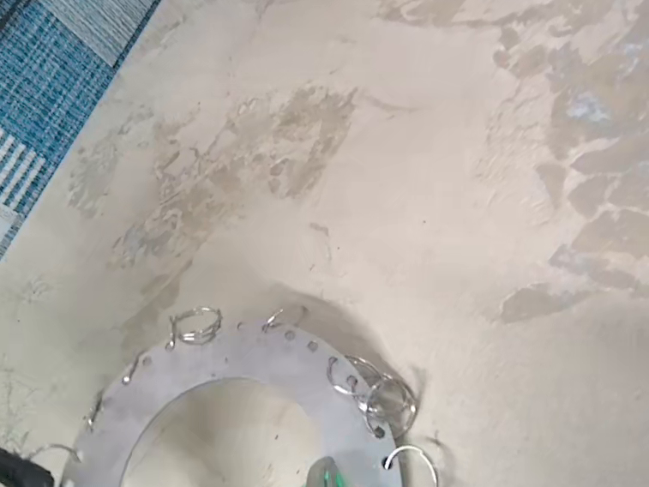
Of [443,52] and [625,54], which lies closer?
[625,54]

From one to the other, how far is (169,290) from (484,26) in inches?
9.81

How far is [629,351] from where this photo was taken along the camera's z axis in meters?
0.199

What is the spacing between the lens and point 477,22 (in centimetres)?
32.9

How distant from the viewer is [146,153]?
51.7 cm

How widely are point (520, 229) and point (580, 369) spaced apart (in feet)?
0.208

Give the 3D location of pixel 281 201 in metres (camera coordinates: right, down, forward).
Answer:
(-0.027, -0.024, 0.359)

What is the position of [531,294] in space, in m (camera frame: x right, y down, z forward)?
(0.082, 0.019, 0.231)

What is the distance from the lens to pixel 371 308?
0.276 meters

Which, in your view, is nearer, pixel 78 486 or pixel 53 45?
pixel 78 486

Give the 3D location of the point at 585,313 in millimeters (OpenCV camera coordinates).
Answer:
(96, 24, 214)

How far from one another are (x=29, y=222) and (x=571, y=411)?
58.4 cm

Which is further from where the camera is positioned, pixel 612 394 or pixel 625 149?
pixel 625 149

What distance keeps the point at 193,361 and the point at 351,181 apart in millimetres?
127

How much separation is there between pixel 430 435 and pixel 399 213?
108mm

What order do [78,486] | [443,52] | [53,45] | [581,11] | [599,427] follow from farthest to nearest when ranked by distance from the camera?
[53,45], [443,52], [581,11], [78,486], [599,427]

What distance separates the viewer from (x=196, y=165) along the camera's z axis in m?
0.451

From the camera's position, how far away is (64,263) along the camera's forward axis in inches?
20.02

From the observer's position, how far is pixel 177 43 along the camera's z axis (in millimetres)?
601

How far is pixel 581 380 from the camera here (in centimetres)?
20.4

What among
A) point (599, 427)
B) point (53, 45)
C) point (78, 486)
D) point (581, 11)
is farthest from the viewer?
point (53, 45)

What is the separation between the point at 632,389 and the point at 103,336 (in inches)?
13.45

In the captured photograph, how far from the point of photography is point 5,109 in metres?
0.664
